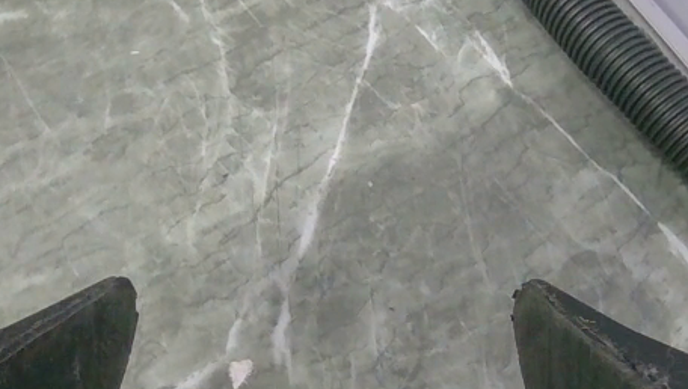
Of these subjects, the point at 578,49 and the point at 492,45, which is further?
the point at 492,45

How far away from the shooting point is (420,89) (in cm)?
26.7

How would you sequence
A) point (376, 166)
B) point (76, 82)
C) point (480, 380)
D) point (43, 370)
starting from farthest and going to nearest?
point (76, 82) > point (376, 166) > point (480, 380) > point (43, 370)

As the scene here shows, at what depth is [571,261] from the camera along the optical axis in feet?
0.744

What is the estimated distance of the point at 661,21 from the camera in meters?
0.304

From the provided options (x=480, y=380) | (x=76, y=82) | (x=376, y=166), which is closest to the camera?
(x=480, y=380)

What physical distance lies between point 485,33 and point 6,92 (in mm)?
201

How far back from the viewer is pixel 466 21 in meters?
0.285

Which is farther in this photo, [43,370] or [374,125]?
[374,125]

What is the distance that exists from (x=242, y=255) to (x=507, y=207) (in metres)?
0.097

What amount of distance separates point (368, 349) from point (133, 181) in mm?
109

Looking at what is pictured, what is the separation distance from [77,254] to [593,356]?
0.187 metres

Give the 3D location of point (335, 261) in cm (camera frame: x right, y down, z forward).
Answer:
(-0.3, 2.4, 22.8)

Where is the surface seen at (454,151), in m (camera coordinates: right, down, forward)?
(0.042, -0.016, 0.251)

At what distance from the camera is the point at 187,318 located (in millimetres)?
218

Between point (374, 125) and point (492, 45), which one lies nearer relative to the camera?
point (374, 125)

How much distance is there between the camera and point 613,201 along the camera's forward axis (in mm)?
239

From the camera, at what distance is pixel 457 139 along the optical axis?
10.00 inches

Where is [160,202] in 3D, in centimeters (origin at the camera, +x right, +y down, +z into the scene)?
(-6.7, 0.3, 24.1)

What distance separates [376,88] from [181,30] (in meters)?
0.089

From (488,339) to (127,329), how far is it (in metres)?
0.118

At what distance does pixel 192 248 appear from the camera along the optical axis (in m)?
0.231

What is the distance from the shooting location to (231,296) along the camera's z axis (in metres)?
0.222
